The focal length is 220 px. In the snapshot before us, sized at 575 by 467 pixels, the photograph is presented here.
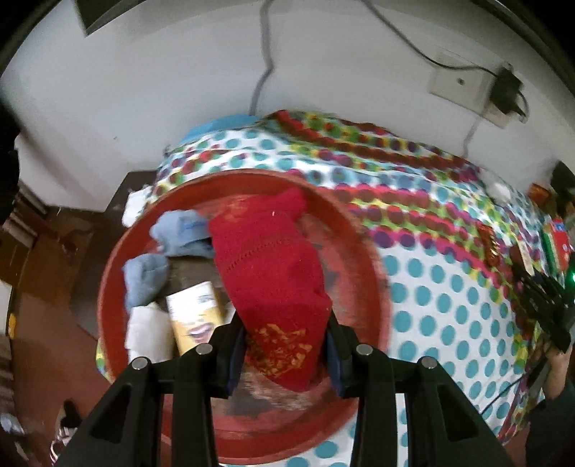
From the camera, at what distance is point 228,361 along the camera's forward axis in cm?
7.1

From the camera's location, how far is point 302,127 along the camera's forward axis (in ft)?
1.099

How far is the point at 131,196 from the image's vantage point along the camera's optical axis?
0.515 meters

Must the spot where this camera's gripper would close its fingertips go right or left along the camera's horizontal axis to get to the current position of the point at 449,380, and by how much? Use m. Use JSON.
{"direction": "right", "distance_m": 0.057}

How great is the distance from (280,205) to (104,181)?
91.7 centimetres

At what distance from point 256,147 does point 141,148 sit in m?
0.422

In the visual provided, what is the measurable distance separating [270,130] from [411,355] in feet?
1.225

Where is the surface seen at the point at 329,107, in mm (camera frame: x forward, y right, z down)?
(315, 78, -238)

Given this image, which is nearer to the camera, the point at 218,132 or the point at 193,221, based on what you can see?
the point at 193,221

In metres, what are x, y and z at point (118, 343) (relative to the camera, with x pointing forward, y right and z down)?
(0.196, -0.204, 0.118)

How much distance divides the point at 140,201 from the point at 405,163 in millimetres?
620

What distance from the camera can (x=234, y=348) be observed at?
0.261 ft

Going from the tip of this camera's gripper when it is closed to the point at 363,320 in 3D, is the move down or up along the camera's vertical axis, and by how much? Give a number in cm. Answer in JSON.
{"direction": "down", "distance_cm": 4.0}

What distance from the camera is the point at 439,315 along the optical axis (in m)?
0.203

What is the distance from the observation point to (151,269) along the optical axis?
8.36 inches

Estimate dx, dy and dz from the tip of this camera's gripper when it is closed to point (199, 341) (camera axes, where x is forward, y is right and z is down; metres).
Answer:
(0.053, -0.078, 0.054)

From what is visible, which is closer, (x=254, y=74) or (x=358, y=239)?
(x=358, y=239)

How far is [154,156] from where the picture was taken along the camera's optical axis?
507 millimetres

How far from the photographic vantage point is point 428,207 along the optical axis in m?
0.265

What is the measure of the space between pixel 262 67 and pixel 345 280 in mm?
341

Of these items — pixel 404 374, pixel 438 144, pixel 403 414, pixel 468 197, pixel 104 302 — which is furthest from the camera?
pixel 438 144

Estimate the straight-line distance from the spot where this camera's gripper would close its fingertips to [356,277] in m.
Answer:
0.128

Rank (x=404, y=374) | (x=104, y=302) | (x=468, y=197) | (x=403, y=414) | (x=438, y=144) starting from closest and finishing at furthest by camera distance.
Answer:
(x=404, y=374), (x=403, y=414), (x=104, y=302), (x=468, y=197), (x=438, y=144)

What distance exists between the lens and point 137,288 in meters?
0.199

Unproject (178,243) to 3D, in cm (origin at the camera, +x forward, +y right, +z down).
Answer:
(21.8, -11.3, -0.4)

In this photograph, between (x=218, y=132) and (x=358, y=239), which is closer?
(x=358, y=239)

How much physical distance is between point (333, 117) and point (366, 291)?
0.294 m
